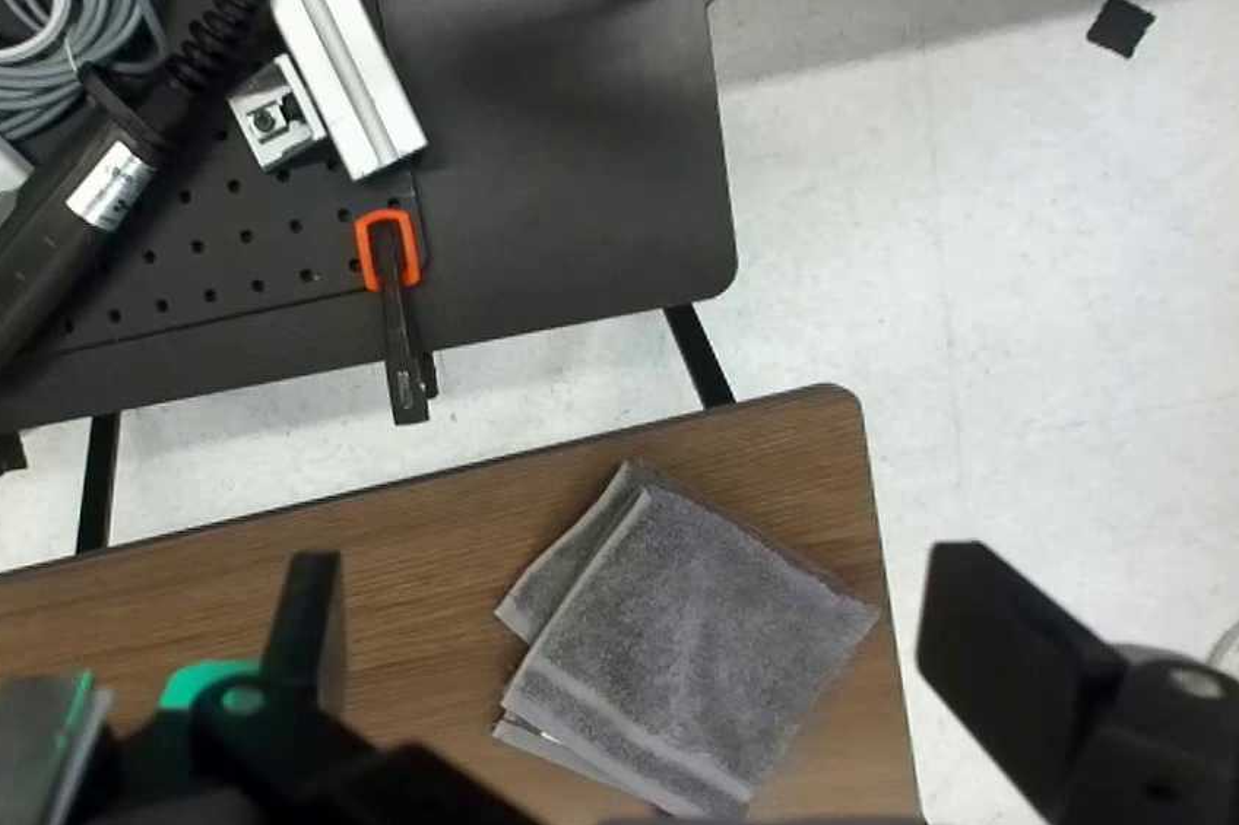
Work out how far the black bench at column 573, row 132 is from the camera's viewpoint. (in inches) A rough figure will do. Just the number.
23
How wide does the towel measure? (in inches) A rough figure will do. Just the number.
7
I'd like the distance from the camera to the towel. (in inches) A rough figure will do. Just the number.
25
